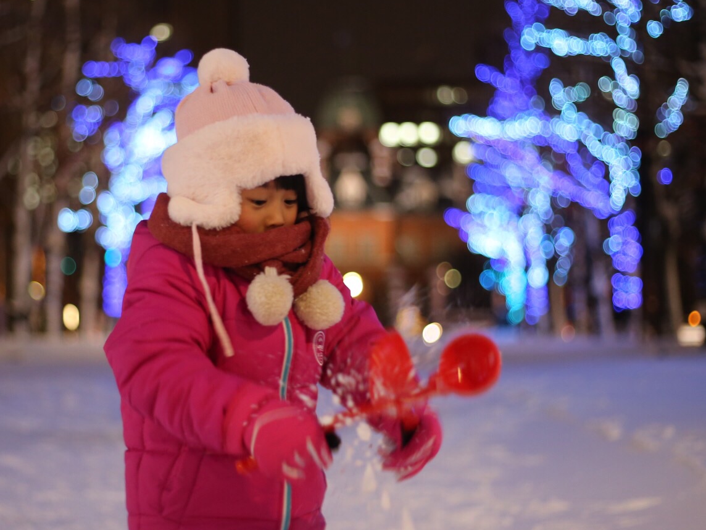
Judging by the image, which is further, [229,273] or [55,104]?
[55,104]

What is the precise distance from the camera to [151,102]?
3135 cm

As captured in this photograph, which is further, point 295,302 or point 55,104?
point 55,104

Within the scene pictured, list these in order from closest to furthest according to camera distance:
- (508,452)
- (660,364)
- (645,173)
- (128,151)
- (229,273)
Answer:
(229,273)
(508,452)
(660,364)
(645,173)
(128,151)

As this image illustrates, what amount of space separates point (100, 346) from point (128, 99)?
22.0ft

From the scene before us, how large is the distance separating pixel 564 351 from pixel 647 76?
6.51 metres

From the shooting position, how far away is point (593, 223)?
36.1 m

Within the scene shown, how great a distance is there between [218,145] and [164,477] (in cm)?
77

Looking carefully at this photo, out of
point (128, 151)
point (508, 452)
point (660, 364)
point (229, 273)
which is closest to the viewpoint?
point (229, 273)

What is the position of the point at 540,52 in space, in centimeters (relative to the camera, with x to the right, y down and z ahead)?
(554, -630, 3333)

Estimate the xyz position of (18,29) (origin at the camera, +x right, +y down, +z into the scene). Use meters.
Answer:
(-6.08, -4.27, 19.69)

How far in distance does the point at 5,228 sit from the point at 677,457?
46.4 metres

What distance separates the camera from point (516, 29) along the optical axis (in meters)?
34.4

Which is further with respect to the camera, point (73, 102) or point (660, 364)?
point (73, 102)

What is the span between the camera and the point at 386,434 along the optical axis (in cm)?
261

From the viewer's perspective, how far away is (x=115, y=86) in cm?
2961

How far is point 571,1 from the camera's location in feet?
84.1

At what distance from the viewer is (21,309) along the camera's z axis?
26.1 m

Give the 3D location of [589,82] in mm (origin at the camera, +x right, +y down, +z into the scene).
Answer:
(6317, -4892, 30197)

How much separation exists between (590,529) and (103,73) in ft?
84.1

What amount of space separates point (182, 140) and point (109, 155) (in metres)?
29.4

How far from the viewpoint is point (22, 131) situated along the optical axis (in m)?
26.5

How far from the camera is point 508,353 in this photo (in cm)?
2650
